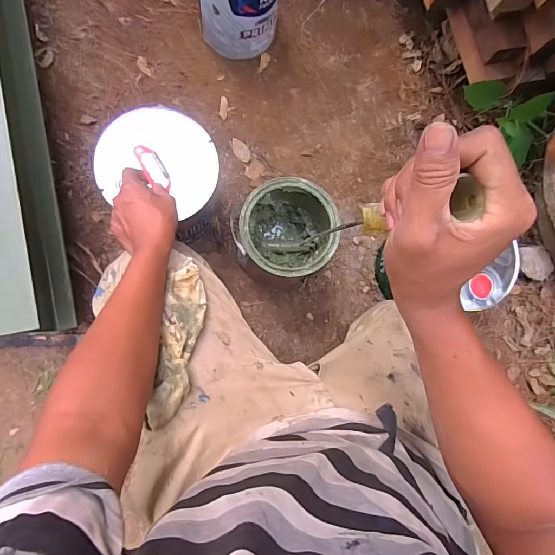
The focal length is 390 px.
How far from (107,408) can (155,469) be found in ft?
0.497

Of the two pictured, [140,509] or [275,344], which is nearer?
[140,509]

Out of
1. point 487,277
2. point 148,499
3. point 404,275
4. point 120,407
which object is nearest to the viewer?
point 404,275

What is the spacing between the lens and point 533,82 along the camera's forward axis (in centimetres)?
80.6

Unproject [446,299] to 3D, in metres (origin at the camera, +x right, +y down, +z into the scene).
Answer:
(0.116, 0.015, 0.268)

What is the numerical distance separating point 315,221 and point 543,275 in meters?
0.526

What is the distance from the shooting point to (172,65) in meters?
0.831

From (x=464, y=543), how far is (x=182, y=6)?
3.459 ft

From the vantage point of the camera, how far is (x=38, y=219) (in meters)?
0.668

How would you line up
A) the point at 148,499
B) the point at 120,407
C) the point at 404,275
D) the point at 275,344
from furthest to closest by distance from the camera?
the point at 275,344 → the point at 148,499 → the point at 120,407 → the point at 404,275

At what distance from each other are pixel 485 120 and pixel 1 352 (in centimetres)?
109.9

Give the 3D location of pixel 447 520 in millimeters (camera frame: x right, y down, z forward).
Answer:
(189, 270, 433)

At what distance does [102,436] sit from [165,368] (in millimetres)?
132

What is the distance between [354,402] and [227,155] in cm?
56.4

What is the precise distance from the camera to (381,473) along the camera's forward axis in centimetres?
38.6

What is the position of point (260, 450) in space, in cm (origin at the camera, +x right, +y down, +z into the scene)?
(-1.7, 18.0, 40.7)

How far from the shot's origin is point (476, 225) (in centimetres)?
22.4

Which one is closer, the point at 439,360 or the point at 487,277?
the point at 439,360

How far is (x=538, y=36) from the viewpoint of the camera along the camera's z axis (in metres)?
0.742

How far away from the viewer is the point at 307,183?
64.9cm

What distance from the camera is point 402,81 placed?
0.884 metres

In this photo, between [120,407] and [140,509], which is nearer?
[120,407]

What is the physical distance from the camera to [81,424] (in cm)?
31.4
